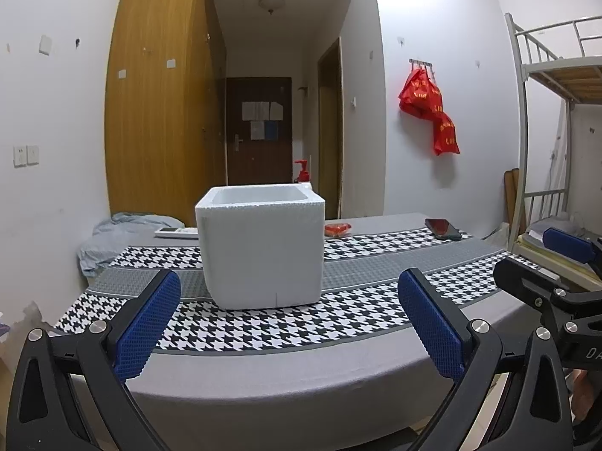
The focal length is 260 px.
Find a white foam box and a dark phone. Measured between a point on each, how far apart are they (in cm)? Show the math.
White foam box: at (261, 236), depth ≈ 34.4 cm
Dark phone: at (443, 230), depth ≈ 63.7 cm
Offset in the image plane ≈ 47.2 cm
Depth offset = 63.7 - 34.4 = 29.3 cm
Total distance = √(offset in the image plane² + depth offset²) = √(47.2² + 29.3²) = 55.6 cm
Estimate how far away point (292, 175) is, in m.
4.243
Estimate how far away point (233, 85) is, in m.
3.861
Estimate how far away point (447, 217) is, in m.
1.755
